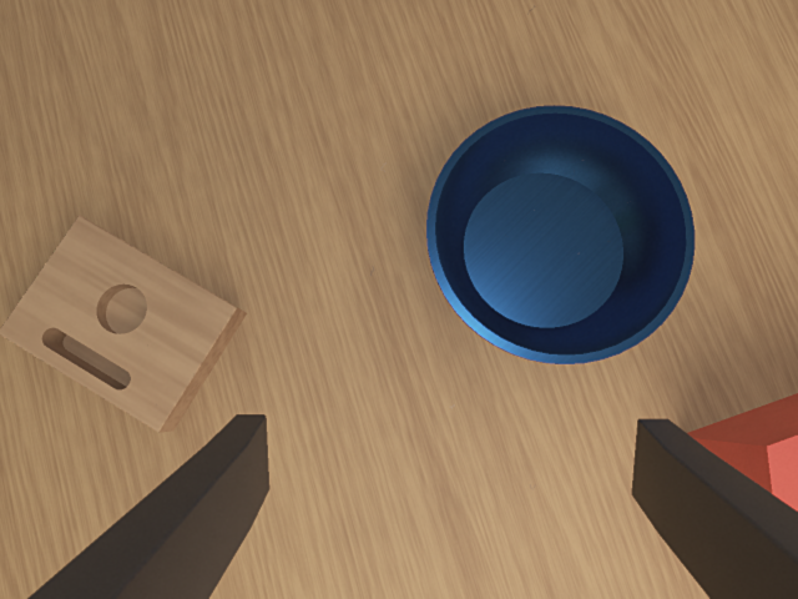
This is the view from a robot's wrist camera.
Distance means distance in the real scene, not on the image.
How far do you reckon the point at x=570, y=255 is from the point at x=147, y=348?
17.9 cm

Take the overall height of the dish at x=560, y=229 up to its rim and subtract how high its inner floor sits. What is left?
2.8 cm

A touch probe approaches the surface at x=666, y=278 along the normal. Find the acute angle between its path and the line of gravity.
74 deg

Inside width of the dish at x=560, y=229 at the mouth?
9.7 cm

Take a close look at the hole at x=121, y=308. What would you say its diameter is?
2.0 cm

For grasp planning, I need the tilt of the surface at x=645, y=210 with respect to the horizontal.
58 deg

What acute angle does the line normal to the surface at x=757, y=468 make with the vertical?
90 deg

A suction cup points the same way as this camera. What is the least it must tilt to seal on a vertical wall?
80 deg

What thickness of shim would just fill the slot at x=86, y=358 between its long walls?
0.8 cm

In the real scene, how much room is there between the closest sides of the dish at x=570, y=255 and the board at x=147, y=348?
8.0 cm

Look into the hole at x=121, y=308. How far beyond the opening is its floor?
0.8 cm

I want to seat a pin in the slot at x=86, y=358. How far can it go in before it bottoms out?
1.5 cm

